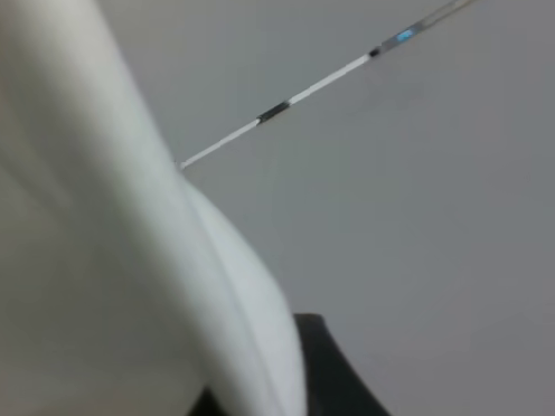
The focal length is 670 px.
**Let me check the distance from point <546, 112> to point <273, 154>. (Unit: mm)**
Around 239mm.

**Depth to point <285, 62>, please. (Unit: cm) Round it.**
Around 59cm.

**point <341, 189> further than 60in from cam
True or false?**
False.

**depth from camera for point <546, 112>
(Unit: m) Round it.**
Around 0.53m.

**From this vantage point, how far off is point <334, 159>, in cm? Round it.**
Around 62cm.

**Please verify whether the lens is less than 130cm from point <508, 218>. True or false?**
True.

